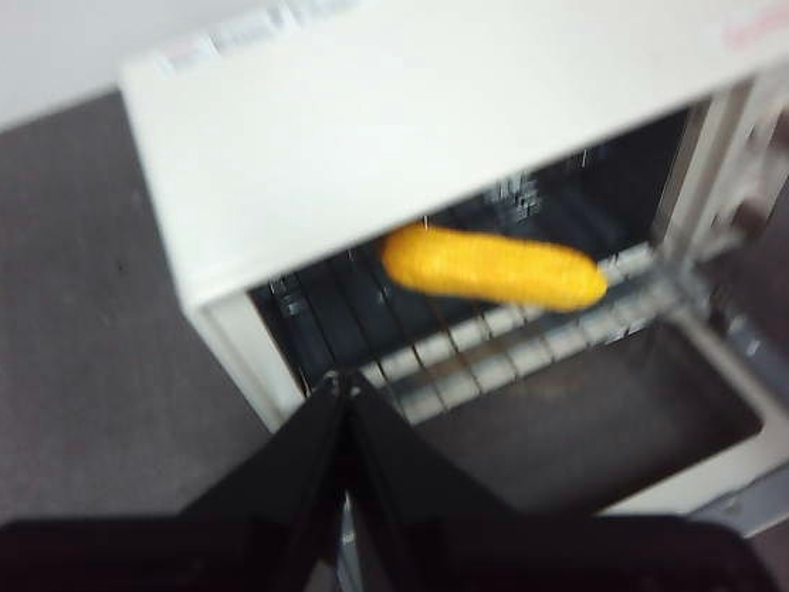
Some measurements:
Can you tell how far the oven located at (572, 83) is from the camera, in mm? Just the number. 322
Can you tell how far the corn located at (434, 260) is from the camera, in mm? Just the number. 360
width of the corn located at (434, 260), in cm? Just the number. 3.8
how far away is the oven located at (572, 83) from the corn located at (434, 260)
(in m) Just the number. 0.115
